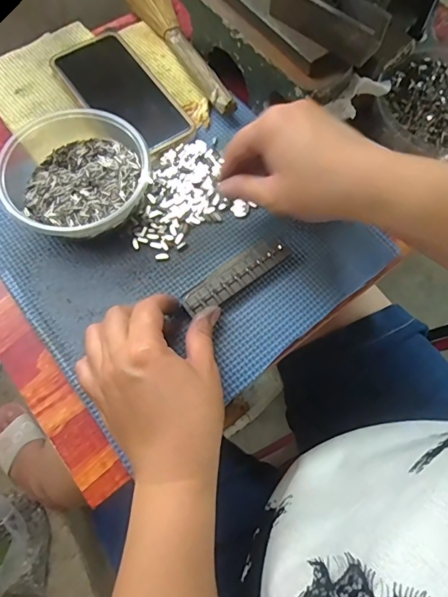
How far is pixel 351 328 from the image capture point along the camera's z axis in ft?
1.534

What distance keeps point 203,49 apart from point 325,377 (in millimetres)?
374

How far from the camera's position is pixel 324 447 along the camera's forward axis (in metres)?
0.381

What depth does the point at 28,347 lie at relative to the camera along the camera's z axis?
0.326 meters

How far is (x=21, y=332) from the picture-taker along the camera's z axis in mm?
331

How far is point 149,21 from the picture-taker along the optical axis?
1.473 feet

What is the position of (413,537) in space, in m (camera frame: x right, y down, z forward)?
(0.085, 0.107, 0.188)

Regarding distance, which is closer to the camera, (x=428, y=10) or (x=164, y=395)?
(x=164, y=395)

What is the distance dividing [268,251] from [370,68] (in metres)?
0.181

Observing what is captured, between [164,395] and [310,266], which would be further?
[310,266]

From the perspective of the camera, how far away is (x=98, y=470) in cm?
29.4

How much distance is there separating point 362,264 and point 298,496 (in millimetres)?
197

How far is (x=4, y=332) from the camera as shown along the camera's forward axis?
330 millimetres

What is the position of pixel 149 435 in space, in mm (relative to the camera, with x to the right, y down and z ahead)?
(-44, 81, 247)

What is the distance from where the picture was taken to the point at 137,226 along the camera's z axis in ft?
1.155

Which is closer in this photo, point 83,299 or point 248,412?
point 83,299

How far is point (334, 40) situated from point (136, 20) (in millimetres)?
258

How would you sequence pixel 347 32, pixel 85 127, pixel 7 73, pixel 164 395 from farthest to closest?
pixel 7 73, pixel 85 127, pixel 347 32, pixel 164 395

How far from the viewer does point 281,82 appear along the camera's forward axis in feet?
1.156

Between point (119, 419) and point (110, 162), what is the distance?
0.684 feet

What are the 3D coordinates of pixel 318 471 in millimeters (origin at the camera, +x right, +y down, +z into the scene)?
(79, 144, 348)

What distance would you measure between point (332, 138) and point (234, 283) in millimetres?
127

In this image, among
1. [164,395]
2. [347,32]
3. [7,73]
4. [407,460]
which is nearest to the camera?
[164,395]
